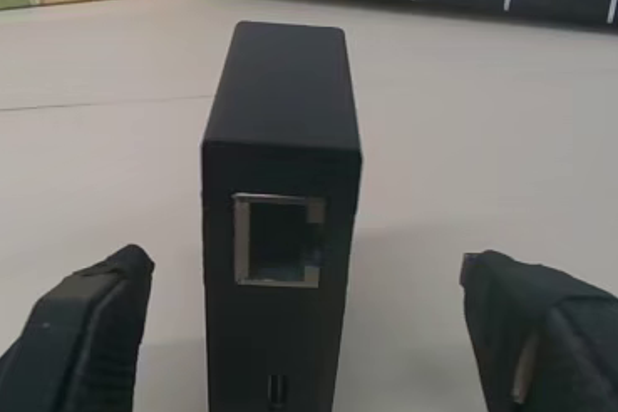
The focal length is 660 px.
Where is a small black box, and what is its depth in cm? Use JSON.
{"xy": [278, 238], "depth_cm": 8.8}
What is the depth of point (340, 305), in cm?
9.5
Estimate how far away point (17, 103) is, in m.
0.22
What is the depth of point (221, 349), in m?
0.10
